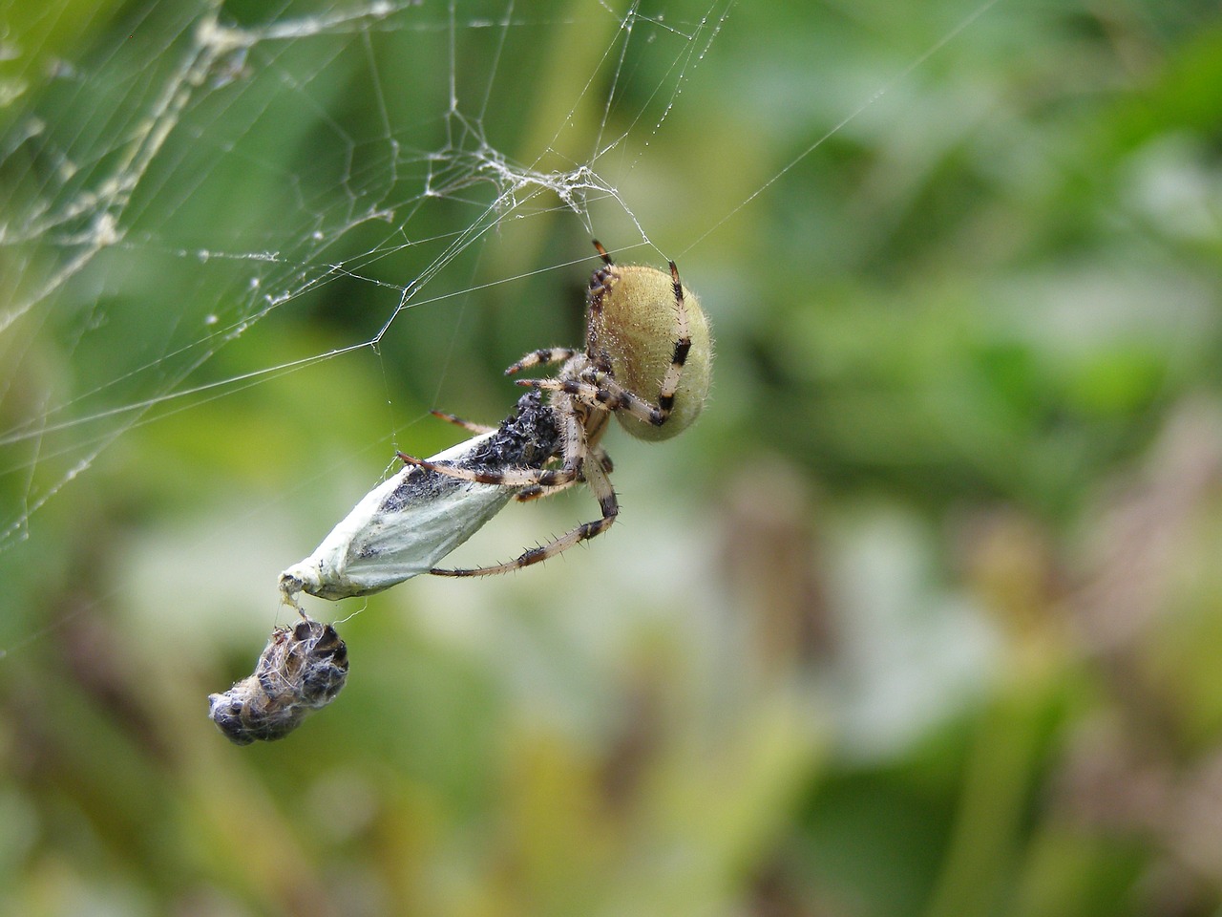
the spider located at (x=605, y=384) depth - 105 mm
